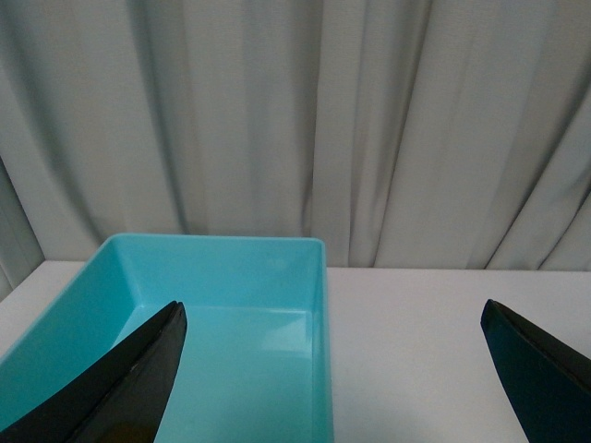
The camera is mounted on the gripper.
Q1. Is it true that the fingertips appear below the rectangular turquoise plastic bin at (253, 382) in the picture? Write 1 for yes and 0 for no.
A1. 0.

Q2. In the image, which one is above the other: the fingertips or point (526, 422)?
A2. In the image, the fingertips are above point (526, 422).

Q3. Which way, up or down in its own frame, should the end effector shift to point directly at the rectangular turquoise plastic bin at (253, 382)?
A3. You'd move down.

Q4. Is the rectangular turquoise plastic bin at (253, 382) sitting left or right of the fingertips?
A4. Hmm, left.

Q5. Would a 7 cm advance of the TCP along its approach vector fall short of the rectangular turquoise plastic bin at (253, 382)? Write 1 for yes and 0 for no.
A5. 1

